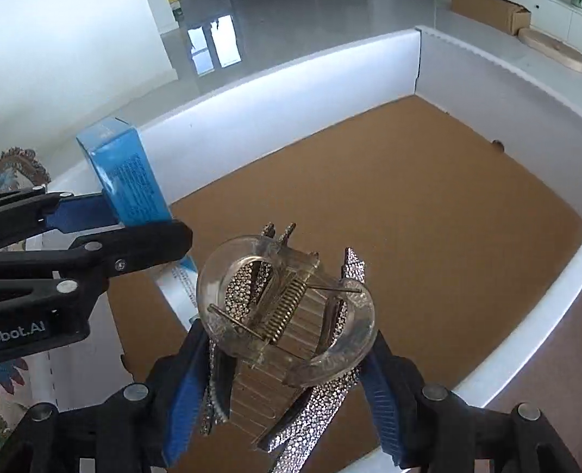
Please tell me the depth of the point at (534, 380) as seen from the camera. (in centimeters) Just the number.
17.5
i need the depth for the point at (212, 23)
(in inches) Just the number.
96.1
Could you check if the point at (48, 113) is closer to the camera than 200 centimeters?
Yes.
